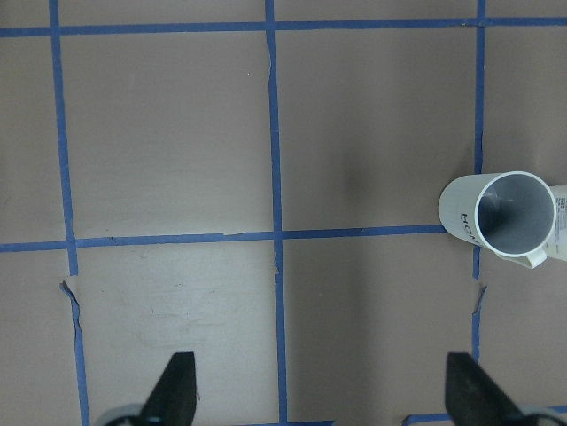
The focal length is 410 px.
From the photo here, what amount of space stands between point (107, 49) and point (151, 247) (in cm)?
22.8

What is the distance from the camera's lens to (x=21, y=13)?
1.482ft

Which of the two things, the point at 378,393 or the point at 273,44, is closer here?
the point at 273,44

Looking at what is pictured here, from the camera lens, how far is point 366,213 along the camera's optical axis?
19.24 inches

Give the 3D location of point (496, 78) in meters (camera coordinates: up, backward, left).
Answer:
(0.159, -0.480, -0.247)

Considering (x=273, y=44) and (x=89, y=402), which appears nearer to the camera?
(x=273, y=44)

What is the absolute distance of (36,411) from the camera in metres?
0.495

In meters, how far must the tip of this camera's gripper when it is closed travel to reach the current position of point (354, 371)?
0.379

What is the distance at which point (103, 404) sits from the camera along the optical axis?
1.631 feet

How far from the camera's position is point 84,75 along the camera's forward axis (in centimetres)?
46.1

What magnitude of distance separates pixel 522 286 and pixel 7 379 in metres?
0.635

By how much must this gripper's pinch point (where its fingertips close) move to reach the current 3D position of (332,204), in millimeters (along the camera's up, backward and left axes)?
(69, -326, -43)

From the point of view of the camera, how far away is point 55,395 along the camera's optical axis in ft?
1.620

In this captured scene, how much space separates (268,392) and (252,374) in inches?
1.22

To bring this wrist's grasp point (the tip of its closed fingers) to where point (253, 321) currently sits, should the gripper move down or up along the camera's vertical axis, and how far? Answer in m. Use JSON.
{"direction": "down", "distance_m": 0.071}

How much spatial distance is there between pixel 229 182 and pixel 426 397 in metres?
0.361

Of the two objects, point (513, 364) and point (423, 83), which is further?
point (513, 364)

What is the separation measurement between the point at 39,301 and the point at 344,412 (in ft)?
1.282

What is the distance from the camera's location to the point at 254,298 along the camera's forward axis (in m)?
0.493

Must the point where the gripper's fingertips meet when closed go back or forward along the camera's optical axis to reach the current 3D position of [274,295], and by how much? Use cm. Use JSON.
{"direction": "forward", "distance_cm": 33.3}

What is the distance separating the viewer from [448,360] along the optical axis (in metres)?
0.143

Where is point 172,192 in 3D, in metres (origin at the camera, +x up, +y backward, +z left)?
(0.026, -0.477, 0.132)

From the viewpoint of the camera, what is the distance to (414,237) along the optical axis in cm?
49.4

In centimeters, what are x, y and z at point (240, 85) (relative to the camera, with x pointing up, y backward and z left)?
(14.7, -46.9, 5.2)

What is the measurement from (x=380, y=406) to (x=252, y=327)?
18.8cm
